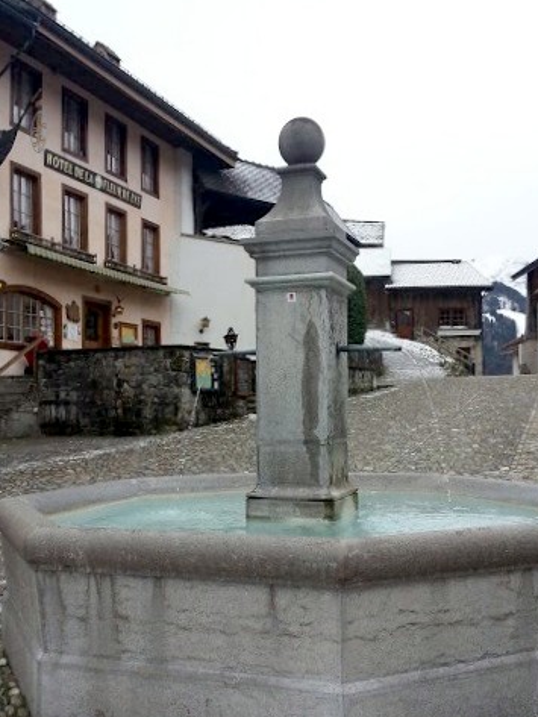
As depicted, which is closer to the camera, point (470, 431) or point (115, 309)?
point (470, 431)

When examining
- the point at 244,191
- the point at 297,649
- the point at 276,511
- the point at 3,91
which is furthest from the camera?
the point at 244,191

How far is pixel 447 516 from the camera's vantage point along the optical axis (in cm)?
472

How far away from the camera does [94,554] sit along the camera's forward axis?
3276 mm

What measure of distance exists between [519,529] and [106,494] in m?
2.97

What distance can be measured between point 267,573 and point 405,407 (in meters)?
16.2

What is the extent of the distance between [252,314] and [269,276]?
71.8 feet

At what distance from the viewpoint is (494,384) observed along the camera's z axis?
77.8 ft

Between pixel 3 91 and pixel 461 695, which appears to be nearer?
pixel 461 695

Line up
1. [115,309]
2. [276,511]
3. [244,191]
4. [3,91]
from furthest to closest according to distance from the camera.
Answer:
[244,191] → [115,309] → [3,91] → [276,511]

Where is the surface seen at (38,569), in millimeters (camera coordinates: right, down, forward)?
(-1012, 926, 3408)

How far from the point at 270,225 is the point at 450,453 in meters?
8.44

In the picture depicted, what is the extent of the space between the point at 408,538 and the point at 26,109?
58.2ft

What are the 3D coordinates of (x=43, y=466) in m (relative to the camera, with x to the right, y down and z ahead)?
(-3.52, 1.68, 12.13)

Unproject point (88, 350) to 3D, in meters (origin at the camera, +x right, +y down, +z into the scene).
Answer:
(-4.06, -0.17, 17.61)

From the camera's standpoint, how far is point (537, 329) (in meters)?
53.2

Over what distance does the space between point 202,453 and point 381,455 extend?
9.90ft

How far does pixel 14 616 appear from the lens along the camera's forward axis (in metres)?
3.96

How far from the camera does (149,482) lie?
557cm

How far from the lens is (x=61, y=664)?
3.39 meters

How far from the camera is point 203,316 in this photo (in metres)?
26.6

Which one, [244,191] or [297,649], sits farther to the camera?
[244,191]

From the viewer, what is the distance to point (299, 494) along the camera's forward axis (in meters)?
4.21
